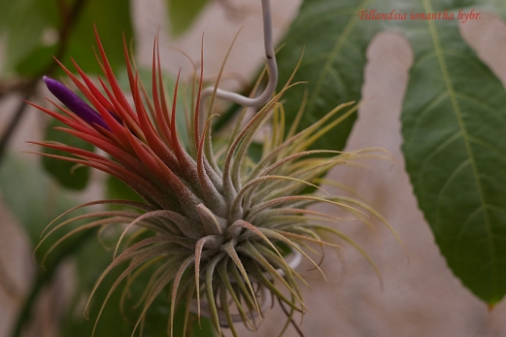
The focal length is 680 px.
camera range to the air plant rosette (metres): 0.177
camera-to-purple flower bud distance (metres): 0.170
